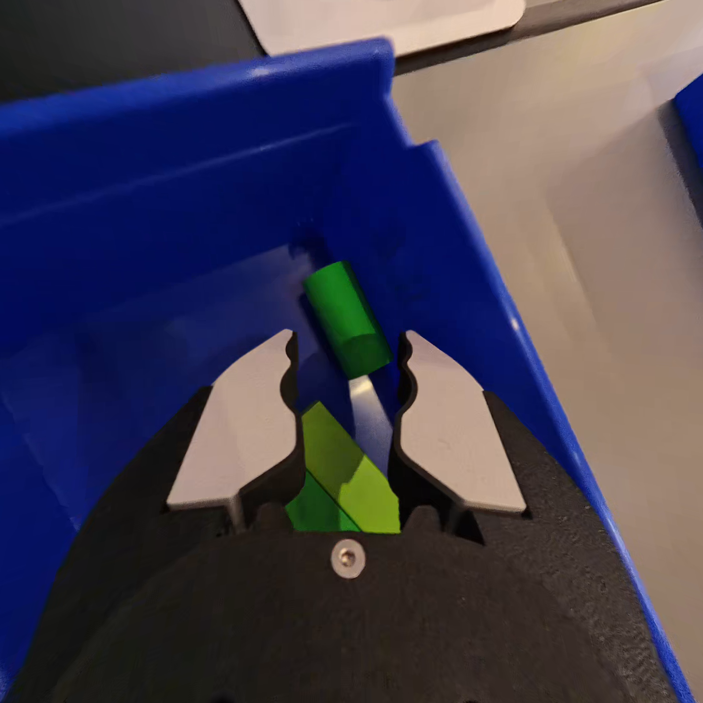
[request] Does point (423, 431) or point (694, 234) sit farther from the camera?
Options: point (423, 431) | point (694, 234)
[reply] point (694, 234)
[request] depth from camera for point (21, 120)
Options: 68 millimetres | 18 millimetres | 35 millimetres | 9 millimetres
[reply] 68 millimetres
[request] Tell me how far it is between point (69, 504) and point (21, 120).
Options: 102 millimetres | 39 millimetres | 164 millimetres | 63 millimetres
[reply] 164 millimetres
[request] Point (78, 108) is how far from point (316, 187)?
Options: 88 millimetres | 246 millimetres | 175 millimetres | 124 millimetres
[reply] 88 millimetres
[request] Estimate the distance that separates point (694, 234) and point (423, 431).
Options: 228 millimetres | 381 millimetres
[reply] 381 millimetres
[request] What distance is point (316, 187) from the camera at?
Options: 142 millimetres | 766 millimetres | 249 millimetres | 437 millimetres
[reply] 142 millimetres
